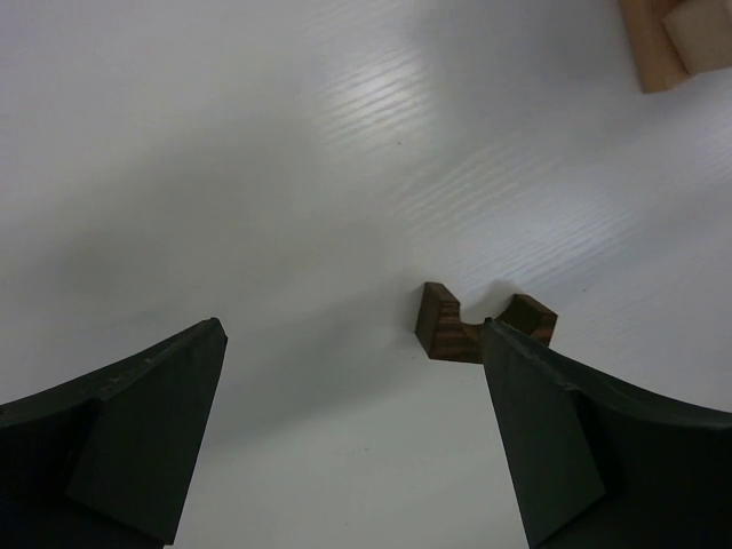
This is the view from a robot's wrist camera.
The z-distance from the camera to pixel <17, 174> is 0.187 m.
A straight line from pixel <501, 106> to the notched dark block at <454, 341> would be 0.111 m long.
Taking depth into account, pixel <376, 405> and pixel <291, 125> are 0.149 m apart.
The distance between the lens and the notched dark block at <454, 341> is 0.207 m.
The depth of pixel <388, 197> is 0.212 m.
